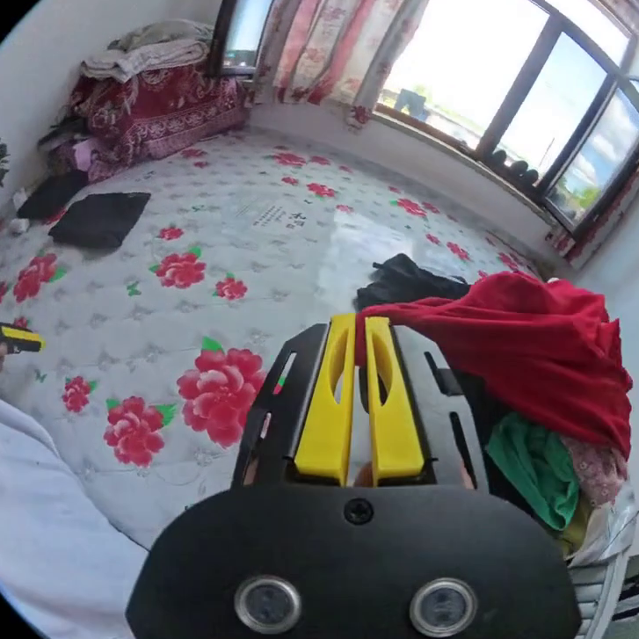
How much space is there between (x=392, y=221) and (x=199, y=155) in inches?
41.55

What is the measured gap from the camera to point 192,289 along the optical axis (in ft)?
1.84

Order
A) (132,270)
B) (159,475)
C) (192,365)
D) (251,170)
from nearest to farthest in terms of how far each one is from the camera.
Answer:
(159,475) → (192,365) → (132,270) → (251,170)

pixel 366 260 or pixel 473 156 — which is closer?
pixel 366 260

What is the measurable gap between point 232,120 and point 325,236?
4.237 feet

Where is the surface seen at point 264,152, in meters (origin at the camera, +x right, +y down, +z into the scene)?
(-0.341, -0.952, 1.219)

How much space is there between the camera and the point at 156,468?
321 millimetres

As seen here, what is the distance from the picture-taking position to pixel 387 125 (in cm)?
121.8

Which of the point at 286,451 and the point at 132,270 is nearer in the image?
the point at 286,451

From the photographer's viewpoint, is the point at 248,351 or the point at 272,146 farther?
the point at 272,146

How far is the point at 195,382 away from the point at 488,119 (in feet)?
7.29

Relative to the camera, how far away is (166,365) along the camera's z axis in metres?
0.43

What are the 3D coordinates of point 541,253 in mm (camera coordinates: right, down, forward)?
(1789, -550, 1435)

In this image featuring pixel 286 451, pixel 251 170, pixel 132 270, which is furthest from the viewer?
pixel 251 170

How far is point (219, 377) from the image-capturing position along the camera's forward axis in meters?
0.45

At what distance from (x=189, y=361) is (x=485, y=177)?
1.87 metres

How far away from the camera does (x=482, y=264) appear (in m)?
1.09

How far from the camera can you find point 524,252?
58.31 inches

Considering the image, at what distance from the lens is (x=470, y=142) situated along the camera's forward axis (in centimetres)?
132.0

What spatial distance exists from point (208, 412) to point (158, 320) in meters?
0.24

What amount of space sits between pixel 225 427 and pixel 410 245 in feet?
3.04

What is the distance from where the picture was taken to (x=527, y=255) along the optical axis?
149.0 cm

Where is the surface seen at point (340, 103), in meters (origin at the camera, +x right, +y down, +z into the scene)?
(0.087, -1.290, 1.136)
